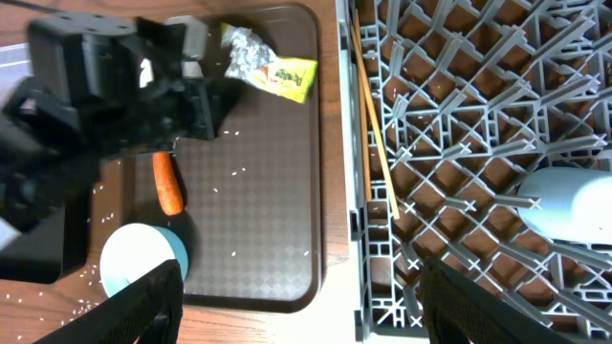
(1) Checking: how far is the spot at (497, 192) from the spot at (51, 56)? Use mm. Answer in a sentence.
Solution: They're about 435 millimeters apart.
(2) Work out which of the spot at (51, 56) and the spot at (126, 62) is closer to the camera. Tell me briefly.
Solution: The spot at (51, 56).
(3) Camera-to-spot at (563, 24) range? Use mm. Tell me briefly.
Solution: 334 millimeters, roughly.
(4) Check which of the spot at (102, 95) and the spot at (497, 192) is farther from the camera. Tell me briefly.
Solution: the spot at (497, 192)
(5) How far from the camera would you say the spot at (451, 123) is? Use mm. Answer in a sentence.
Solution: It's 362 millimeters away.
